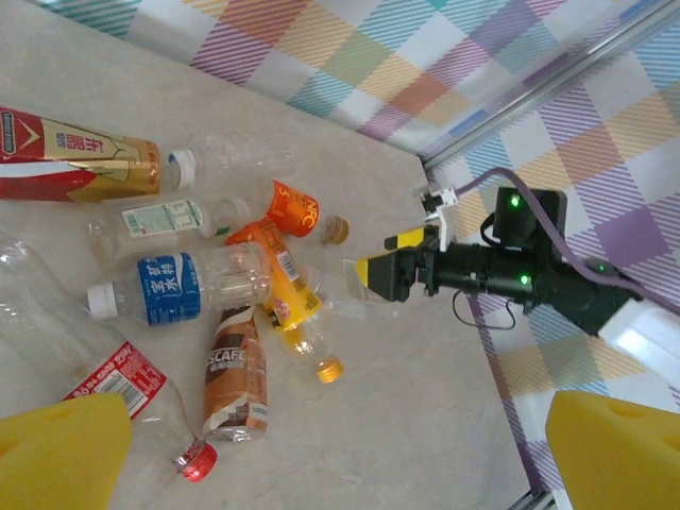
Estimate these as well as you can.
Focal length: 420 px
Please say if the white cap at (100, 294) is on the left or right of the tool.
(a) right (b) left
b
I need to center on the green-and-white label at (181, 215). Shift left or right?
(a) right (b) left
b
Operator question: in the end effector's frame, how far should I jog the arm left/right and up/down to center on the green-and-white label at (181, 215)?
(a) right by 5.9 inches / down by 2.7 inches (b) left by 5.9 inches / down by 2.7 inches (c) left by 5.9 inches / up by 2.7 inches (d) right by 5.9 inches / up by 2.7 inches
b
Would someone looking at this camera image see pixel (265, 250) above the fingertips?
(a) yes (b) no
a
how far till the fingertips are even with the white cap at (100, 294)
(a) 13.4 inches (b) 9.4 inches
b
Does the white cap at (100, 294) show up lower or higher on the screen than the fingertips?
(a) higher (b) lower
a
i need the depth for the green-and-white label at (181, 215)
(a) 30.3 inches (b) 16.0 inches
b
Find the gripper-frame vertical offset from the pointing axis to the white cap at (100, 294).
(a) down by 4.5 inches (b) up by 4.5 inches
a
